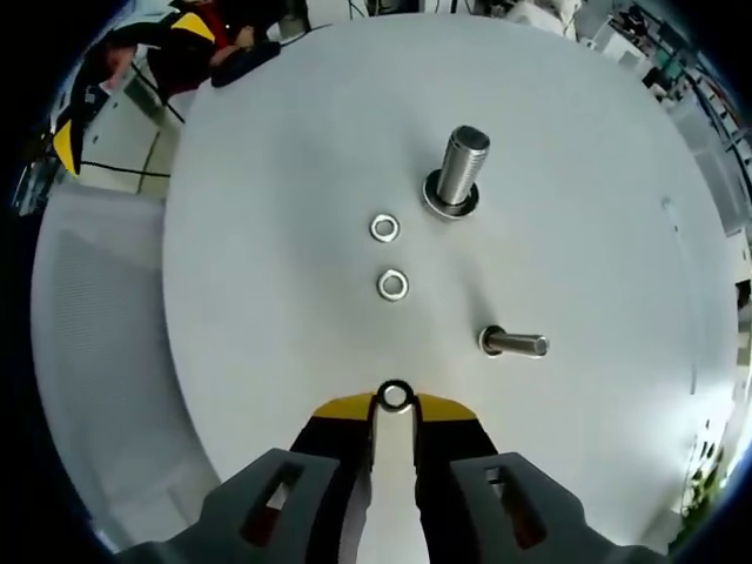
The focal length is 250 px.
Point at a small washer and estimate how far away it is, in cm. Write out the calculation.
Pixel: (393, 296)
Edge pixels: (393, 269), (393, 301)
Size in the image = 301 − 269 = 32 px
Physical size ≈ 1.9 cm
Distance from the camera = focal length × physical size / size in the image = 250 × 1.9 / 32 = 14.8 cm
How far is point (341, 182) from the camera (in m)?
0.164
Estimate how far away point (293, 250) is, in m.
0.159
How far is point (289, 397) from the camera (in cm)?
14.5
